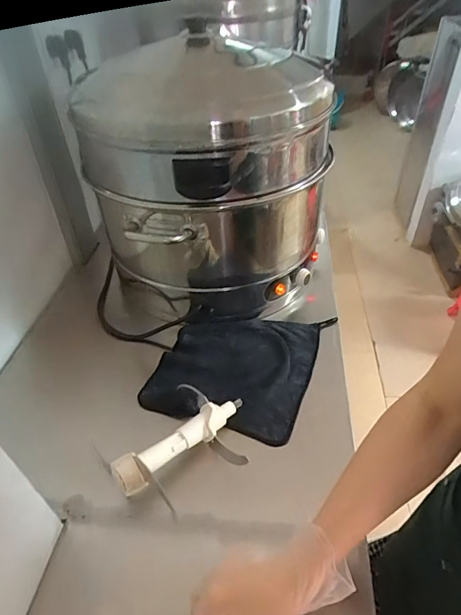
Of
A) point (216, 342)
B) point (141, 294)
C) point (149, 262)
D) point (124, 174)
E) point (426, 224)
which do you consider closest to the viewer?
point (124, 174)

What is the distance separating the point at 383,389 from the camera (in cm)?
160.0

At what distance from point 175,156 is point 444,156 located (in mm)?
1993

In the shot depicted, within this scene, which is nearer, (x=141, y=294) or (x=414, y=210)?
(x=141, y=294)

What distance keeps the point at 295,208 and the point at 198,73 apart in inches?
12.24

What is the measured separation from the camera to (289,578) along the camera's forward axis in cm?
38.0

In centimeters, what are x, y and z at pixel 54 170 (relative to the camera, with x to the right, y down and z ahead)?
(-38.4, -29.9, 87.4)

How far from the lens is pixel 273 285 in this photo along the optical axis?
83.7cm

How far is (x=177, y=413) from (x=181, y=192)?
0.37 m

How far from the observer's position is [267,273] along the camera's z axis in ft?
2.71

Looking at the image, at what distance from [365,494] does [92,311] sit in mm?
766

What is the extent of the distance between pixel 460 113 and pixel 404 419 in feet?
6.92

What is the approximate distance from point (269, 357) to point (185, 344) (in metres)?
0.17

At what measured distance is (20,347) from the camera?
2.605ft

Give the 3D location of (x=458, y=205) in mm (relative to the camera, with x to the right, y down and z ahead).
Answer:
(1118, -500, 1967)

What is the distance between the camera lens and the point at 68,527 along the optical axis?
0.56 meters

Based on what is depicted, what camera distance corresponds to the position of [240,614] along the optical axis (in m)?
0.38

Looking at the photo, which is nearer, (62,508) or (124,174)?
(62,508)

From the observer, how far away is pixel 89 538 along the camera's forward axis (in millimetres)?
546

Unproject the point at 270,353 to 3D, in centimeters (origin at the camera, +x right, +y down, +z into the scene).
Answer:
(7.8, 8.9, 78.1)

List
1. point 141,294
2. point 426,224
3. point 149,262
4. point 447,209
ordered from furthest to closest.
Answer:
1. point 426,224
2. point 447,209
3. point 149,262
4. point 141,294

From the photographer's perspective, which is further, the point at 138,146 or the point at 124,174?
the point at 124,174

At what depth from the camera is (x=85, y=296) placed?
1.01 m
